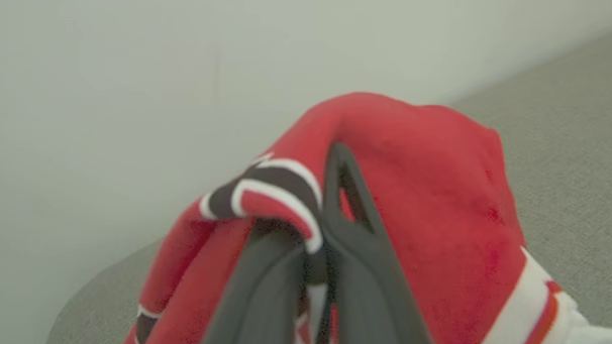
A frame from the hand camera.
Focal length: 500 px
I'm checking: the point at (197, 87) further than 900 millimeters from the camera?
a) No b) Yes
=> a) No
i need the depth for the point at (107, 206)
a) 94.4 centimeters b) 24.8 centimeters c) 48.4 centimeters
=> c) 48.4 centimeters
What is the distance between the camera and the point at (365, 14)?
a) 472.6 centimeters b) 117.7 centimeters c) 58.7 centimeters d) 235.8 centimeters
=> c) 58.7 centimeters
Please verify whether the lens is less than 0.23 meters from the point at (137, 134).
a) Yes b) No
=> b) No
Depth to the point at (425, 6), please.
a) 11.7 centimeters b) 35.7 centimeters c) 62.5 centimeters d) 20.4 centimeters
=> c) 62.5 centimeters
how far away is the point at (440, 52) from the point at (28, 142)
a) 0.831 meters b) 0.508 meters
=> b) 0.508 meters
